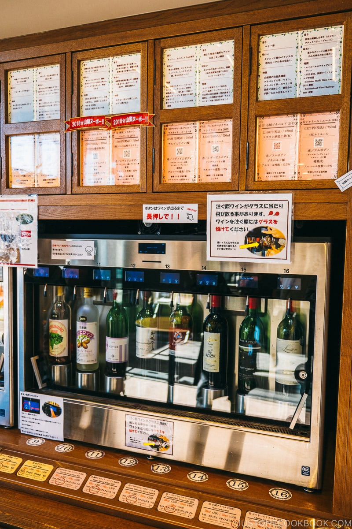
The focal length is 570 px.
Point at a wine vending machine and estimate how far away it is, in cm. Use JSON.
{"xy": [181, 352], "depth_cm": 178.5}
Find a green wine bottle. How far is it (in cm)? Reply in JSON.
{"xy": [288, 352], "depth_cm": 164.0}
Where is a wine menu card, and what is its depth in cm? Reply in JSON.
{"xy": [301, 63], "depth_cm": 152.2}
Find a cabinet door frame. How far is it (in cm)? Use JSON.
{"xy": [199, 111], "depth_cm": 161.1}
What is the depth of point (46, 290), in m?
1.884
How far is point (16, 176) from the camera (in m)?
1.849
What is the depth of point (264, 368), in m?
1.693
